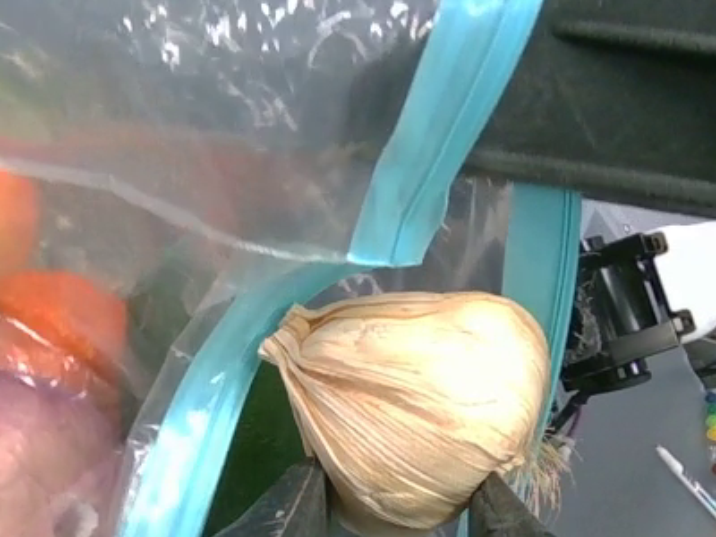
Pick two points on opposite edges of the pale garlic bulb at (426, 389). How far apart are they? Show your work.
Real span: about 4.7 cm
Edge pixels: (303, 447), (542, 335)
Apparent span = sqrt((542 - 303)^2 + (447 - 335)^2) = 264 px
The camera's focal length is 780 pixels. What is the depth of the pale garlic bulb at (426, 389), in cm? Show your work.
Depth = focal length * real span / apparent span = 780 * 4.7 / 264 = 13.9 cm
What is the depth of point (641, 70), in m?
0.12
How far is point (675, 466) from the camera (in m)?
0.69
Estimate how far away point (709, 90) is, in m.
0.12
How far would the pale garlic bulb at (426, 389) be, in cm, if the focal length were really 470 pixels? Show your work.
Depth = focal length * real span / apparent span = 470 * 4.7 / 264 = 8.4 cm
